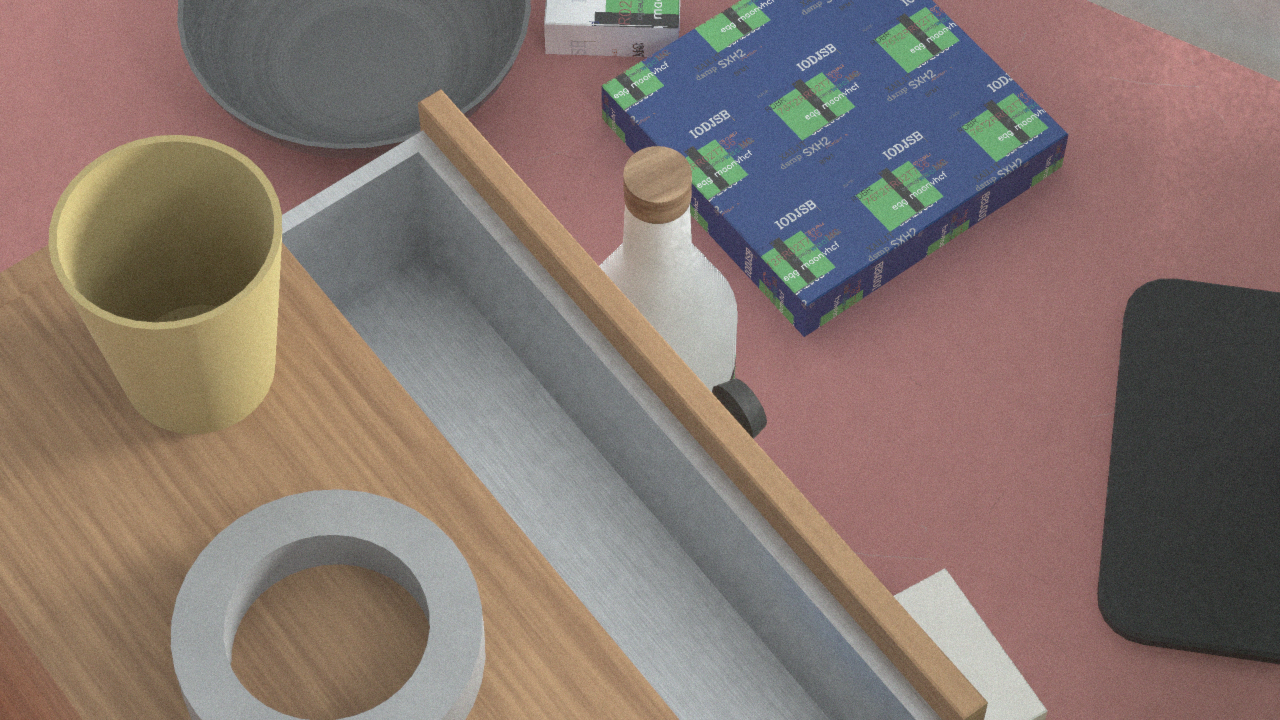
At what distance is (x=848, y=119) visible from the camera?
1.69 meters

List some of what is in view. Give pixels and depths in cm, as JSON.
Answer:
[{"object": "cup", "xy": [175, 264], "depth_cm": 120.5}, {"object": "box", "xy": [835, 140], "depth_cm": 168.3}]

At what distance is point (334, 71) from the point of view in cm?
174.4

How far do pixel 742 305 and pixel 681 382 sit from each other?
1.443 ft

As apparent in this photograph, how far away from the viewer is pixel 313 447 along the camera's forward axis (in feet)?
3.93

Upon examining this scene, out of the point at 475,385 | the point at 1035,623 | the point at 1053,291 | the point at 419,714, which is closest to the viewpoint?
the point at 419,714

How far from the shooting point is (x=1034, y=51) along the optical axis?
175.6 cm

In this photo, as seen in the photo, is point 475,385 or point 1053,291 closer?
point 475,385

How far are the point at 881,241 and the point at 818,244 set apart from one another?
3.4 cm

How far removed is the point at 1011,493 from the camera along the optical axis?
1607 mm

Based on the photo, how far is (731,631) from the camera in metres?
1.28

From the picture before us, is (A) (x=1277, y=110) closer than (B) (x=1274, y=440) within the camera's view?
No

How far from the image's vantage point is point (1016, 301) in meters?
1.67

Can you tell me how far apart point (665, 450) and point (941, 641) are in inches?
10.72

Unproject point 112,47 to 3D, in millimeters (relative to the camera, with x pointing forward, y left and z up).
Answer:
(1758, 302, 179)

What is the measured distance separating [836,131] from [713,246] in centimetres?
9.2

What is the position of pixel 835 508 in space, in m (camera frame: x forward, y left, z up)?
(1.602, -0.102, -0.078)

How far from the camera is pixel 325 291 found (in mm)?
1347
